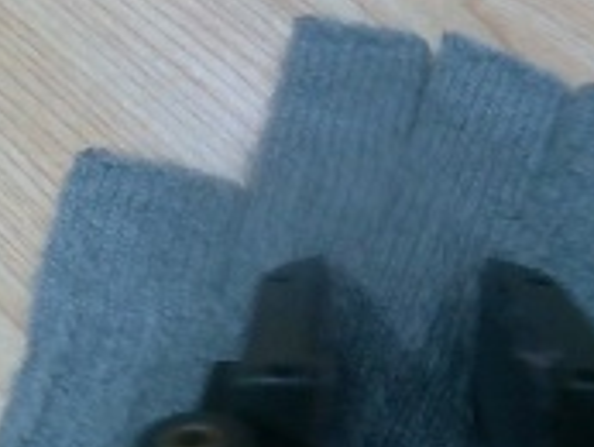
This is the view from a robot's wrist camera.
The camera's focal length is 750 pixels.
- camera depth of the spot at 547,149: 110 mm
- range to the spot at 187,108: 137 mm
- the spot at 128,307 depth from viewpoint: 100 mm
- the spot at 221,87 distance to camera: 139 mm
- depth reading for the spot at 527,438: 75 mm
